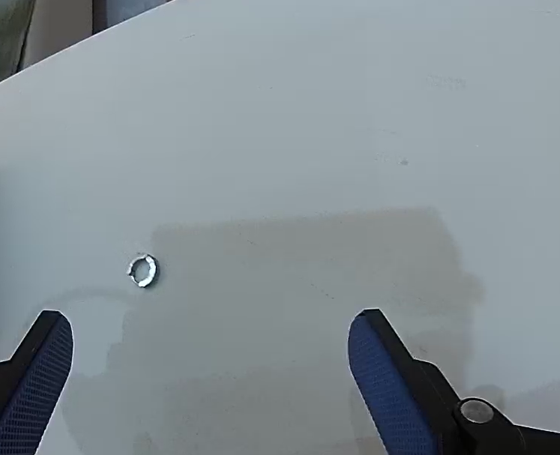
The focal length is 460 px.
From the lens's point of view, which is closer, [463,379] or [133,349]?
[463,379]

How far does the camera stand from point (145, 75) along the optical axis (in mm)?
203

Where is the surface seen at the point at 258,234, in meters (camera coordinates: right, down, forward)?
(-0.008, 0.003, 0.166)

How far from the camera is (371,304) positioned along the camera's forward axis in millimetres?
148

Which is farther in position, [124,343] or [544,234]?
[124,343]

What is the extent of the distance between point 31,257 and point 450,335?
0.177 metres

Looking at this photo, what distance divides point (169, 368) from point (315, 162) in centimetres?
9.2

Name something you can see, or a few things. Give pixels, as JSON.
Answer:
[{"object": "small silver ring", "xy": [145, 269]}]

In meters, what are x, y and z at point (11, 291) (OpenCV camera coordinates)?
(-0.123, 0.032, 0.187)

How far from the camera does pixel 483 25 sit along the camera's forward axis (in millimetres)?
163

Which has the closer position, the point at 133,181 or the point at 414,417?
the point at 414,417

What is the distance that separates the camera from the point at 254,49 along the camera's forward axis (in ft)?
0.625

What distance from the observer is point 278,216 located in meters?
0.166

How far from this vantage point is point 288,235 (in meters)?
0.163

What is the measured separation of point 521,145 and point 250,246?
0.105 metres

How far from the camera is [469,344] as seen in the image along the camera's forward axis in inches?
5.34

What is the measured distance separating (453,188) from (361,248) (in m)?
0.038

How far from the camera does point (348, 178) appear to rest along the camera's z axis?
0.534 ft
